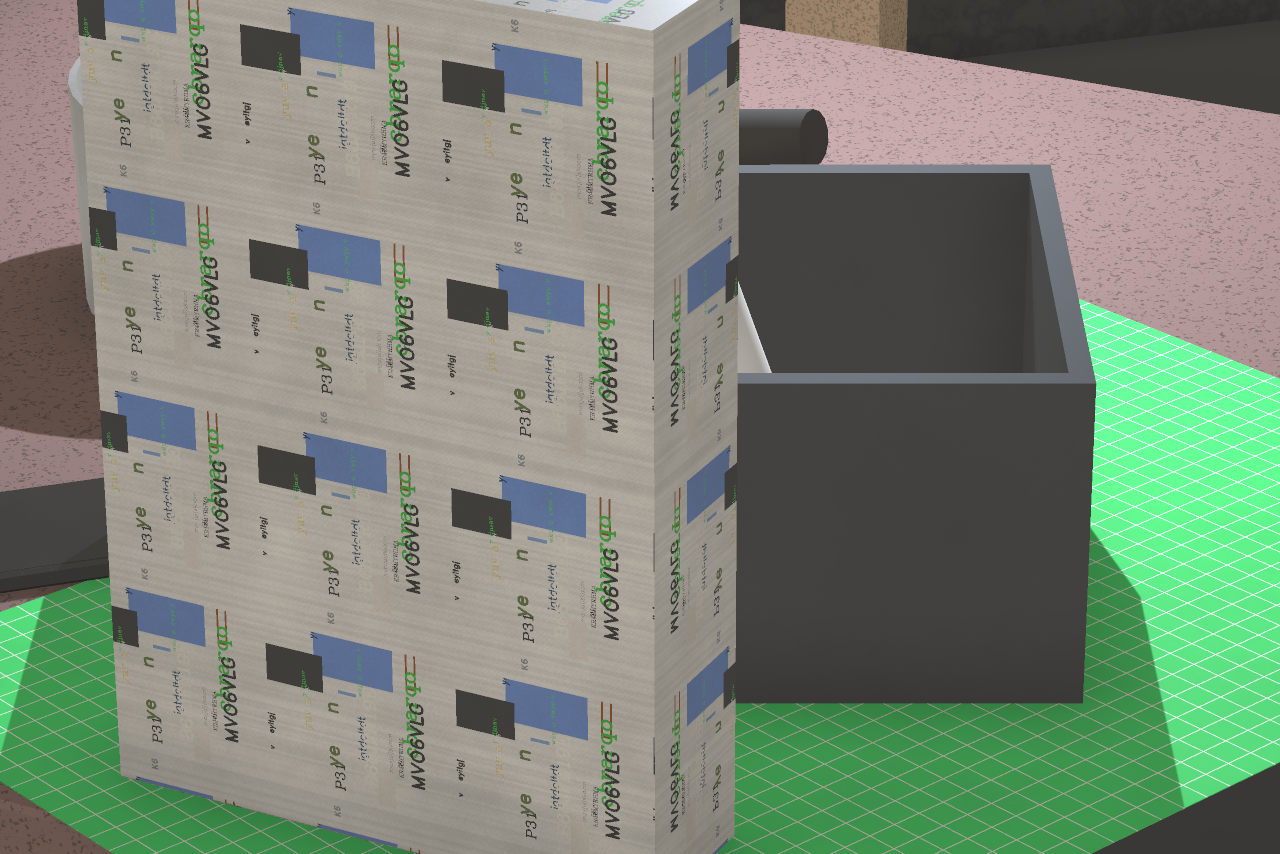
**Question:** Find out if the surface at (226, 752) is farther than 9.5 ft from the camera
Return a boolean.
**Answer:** false

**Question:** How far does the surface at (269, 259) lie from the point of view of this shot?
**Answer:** Estimated at 4.6 ft.

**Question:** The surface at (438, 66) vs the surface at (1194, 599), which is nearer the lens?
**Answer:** The surface at (438, 66), I think.

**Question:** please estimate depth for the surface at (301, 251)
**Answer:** Roughly 4.6 ft from the viewpoint.

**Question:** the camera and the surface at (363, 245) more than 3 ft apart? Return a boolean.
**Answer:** true

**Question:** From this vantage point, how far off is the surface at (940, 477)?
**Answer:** The depth is 5.0 ft.

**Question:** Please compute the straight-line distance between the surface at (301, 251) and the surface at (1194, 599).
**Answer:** The distance is about 1.3 ft.

